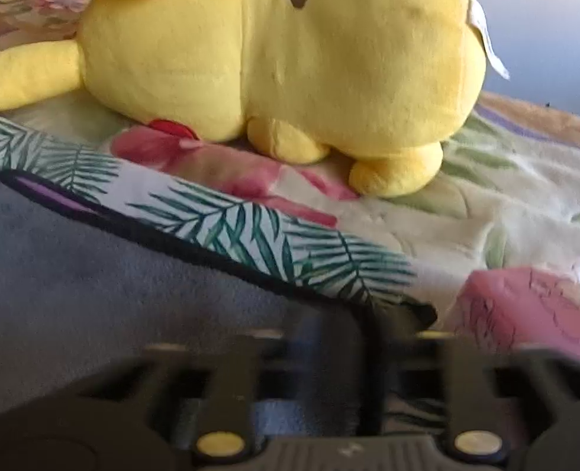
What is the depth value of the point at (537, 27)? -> 100.8 cm
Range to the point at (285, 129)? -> 34.0 cm
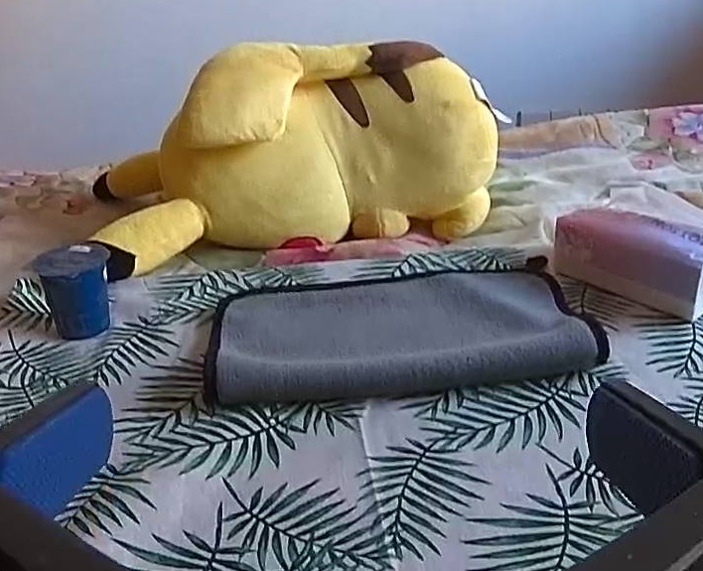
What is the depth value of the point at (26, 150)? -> 175.3 cm
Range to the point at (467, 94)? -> 78.8 cm
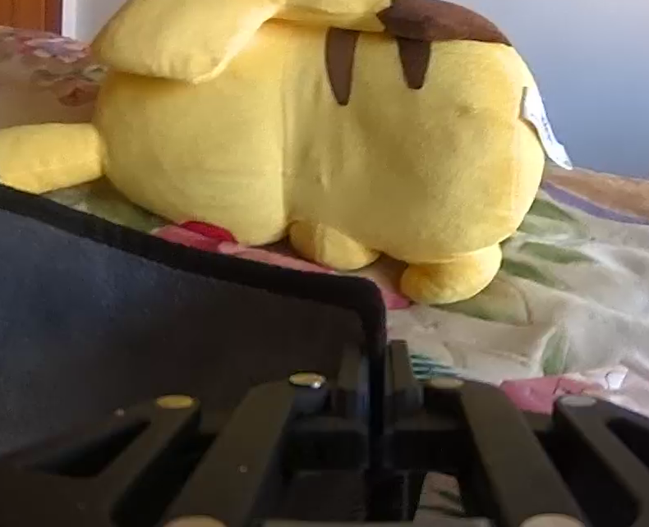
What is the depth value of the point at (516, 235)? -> 54.0 cm
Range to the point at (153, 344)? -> 16.9 cm
